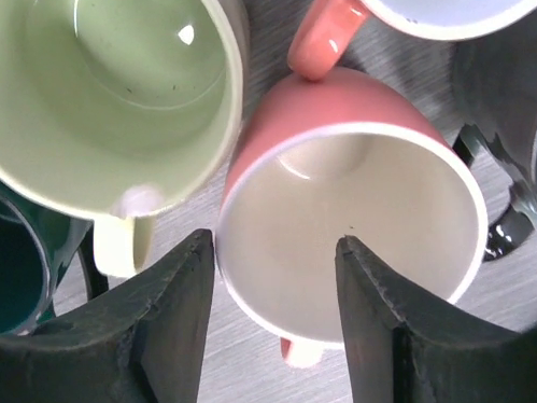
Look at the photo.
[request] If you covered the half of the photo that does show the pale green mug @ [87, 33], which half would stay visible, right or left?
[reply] right
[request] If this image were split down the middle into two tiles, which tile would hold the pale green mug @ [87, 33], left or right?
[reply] left
